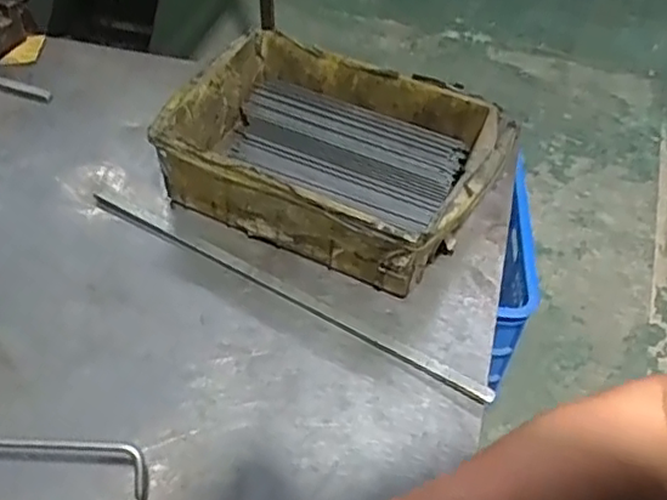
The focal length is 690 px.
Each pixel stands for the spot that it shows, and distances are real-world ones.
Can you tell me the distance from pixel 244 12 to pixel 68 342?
6.333 ft

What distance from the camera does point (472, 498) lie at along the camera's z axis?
1.078 feet

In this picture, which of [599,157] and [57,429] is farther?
[599,157]

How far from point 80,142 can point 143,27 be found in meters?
1.500

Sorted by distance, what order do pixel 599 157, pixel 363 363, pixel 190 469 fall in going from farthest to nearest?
1. pixel 599 157
2. pixel 363 363
3. pixel 190 469

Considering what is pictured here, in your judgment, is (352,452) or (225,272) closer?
(352,452)

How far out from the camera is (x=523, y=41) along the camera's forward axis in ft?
6.671

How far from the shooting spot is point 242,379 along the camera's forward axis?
0.481m

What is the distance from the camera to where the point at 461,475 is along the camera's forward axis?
0.337m

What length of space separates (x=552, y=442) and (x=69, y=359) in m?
0.327

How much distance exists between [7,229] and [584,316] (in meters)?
1.129

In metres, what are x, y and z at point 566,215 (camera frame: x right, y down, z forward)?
(0.522, -0.078, 1.543)

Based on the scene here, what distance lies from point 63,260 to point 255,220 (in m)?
0.155

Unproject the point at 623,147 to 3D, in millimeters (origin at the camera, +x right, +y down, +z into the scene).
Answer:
(729, -258, 1731)

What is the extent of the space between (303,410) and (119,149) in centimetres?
31.4

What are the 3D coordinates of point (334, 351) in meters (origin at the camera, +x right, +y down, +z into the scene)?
(0.001, 0.073, 0.498)

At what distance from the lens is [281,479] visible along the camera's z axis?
0.438 meters

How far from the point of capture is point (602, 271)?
1455 millimetres

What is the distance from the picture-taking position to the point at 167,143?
528 mm

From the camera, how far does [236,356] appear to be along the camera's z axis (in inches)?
19.37

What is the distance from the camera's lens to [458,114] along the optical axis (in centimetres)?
57.7

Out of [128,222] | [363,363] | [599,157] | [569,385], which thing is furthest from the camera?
[599,157]

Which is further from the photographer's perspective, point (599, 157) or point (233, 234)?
point (599, 157)
